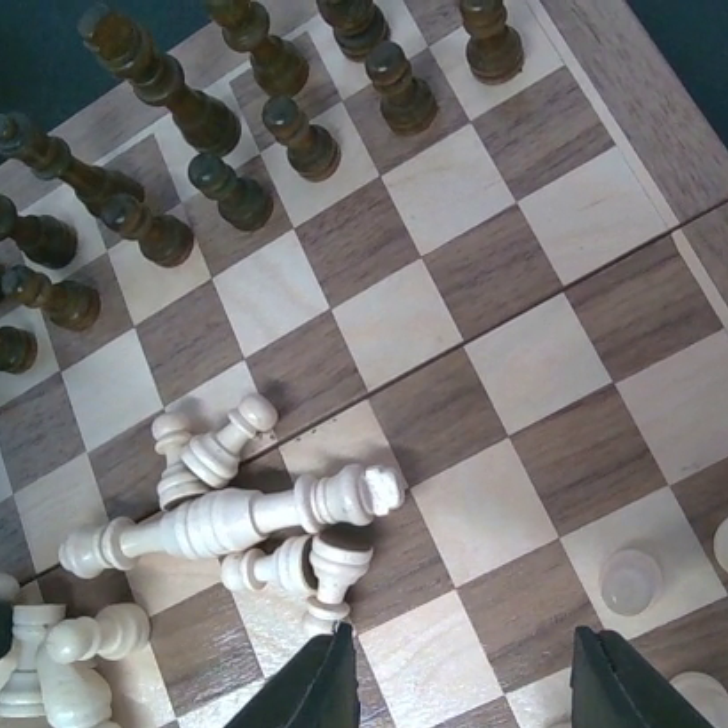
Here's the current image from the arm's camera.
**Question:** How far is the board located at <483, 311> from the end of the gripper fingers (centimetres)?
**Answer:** 12 centimetres

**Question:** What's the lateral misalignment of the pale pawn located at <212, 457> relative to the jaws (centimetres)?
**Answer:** left: 7 centimetres

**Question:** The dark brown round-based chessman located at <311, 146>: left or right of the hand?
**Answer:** left

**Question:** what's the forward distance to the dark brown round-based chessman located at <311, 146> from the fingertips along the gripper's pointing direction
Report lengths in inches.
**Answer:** 6 inches

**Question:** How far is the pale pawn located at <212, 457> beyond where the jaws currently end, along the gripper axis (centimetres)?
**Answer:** 10 centimetres

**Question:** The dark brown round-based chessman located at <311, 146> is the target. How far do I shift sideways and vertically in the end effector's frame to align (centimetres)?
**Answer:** left: 4 centimetres, then up: 6 centimetres

